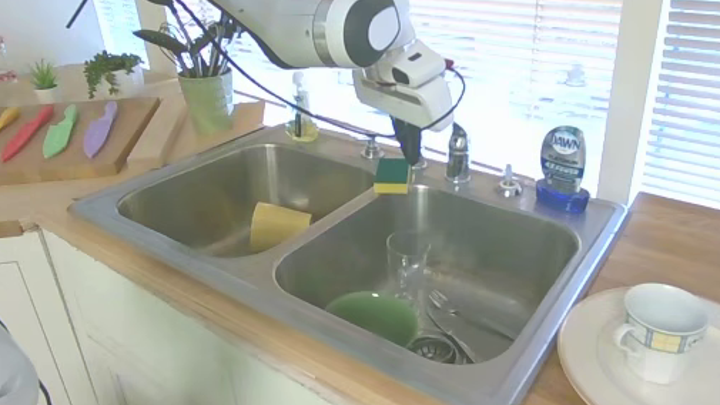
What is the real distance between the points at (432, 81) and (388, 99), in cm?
10.2
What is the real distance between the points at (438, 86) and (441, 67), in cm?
2.6
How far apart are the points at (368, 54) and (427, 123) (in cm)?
15.9
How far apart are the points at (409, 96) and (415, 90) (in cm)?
3.9
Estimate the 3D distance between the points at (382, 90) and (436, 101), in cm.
11.5
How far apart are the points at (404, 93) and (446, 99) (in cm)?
6.7
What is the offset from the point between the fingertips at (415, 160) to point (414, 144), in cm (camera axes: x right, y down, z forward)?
-0.4, -2.4, -3.6
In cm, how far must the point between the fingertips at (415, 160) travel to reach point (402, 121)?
8.6
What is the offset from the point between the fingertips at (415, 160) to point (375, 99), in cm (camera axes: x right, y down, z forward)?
-6.5, -9.6, -4.5
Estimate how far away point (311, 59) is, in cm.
70.9
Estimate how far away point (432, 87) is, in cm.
77.3
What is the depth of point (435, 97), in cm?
77.5
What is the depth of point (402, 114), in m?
0.85
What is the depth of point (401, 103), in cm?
83.2
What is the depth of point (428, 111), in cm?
77.8
